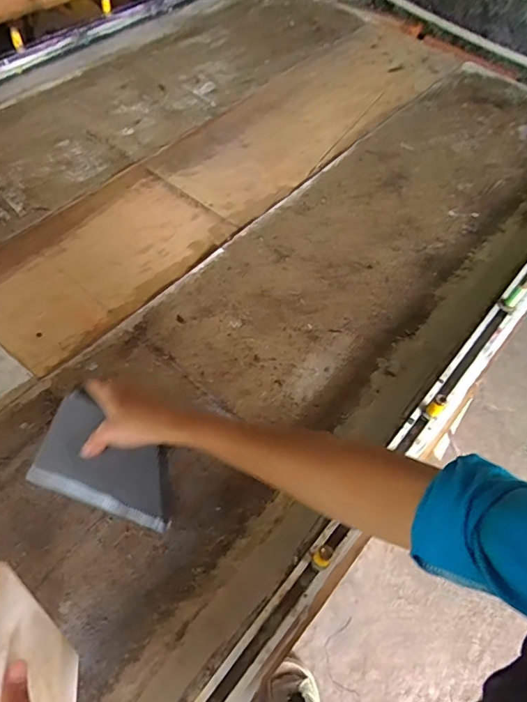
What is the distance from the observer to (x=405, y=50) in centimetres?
104.1

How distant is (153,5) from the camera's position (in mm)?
1060

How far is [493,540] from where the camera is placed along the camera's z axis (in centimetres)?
27.9

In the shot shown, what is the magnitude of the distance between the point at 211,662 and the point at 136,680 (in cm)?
6.7

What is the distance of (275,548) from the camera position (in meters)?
0.485

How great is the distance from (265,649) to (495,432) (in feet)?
4.367

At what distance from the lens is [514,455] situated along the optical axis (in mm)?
1498

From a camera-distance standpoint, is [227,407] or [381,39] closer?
[227,407]

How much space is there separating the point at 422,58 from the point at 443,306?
668 millimetres

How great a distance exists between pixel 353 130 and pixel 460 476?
745mm

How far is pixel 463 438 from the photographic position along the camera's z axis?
4.850ft

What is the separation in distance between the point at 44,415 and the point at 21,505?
10.2 cm

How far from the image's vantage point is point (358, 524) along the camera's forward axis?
370mm

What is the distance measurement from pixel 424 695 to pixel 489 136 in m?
1.226

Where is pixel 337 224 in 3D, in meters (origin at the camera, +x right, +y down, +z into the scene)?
(0.113, -0.193, 0.754)

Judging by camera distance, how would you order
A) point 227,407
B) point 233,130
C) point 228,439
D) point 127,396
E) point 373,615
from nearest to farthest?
point 228,439 → point 127,396 → point 227,407 → point 233,130 → point 373,615

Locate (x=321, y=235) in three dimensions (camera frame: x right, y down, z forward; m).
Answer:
(0.087, -0.172, 0.734)

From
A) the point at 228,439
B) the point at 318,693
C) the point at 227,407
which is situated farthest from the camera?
the point at 318,693

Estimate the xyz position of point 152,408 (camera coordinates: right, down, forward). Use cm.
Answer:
(-9.8, 5.1, 42.0)

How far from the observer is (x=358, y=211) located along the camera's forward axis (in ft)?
2.557

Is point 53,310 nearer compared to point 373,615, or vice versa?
point 53,310

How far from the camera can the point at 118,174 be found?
0.775 metres

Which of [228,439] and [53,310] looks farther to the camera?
[53,310]
